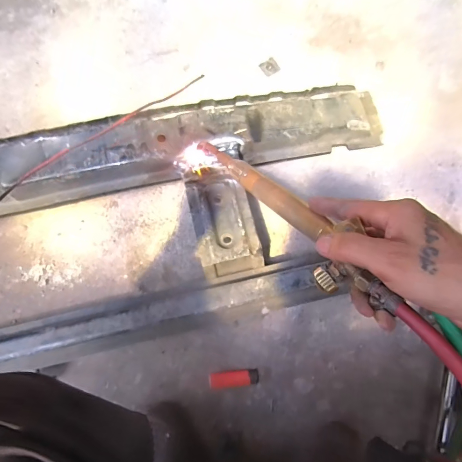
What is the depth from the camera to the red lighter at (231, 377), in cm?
55.0
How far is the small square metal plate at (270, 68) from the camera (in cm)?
67.0
